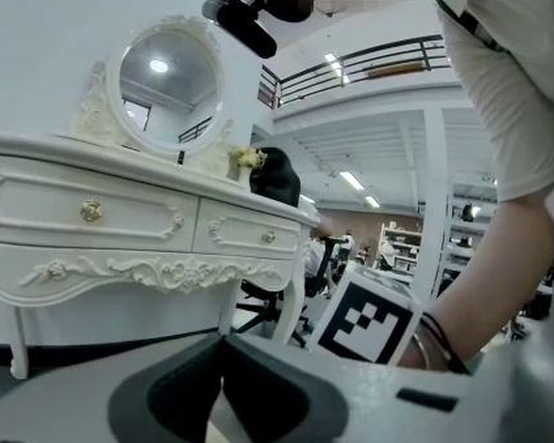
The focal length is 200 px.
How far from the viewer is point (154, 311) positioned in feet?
2.27

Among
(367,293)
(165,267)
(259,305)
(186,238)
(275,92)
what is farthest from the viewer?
(275,92)

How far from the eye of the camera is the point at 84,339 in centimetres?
44.6

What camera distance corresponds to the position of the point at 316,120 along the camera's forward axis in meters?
3.07

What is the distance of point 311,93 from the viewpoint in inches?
133.89

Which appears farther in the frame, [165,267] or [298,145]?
[298,145]

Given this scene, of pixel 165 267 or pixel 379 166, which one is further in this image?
pixel 379 166

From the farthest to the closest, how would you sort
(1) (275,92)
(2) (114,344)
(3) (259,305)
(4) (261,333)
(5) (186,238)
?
(1) (275,92), (3) (259,305), (4) (261,333), (2) (114,344), (5) (186,238)

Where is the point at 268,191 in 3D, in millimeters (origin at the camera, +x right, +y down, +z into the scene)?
(-42, -156, 1025)

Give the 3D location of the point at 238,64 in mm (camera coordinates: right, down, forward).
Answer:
(-163, -860, 916)

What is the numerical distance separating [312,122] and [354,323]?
3.46 meters

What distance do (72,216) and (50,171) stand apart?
0.236ft

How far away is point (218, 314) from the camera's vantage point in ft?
3.22

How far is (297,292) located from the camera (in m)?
0.71

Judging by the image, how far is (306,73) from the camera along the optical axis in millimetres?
3372

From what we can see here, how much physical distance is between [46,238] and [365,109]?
326.2 cm

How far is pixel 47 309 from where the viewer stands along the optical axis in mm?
348

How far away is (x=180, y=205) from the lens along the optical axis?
0.35m

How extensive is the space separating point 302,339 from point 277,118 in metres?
3.57

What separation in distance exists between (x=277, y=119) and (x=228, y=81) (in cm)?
295.8

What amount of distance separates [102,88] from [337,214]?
22.034ft

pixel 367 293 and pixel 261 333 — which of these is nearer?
pixel 367 293

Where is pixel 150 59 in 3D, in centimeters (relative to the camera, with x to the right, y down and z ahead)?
(-46.3, -68.4, 57.2)
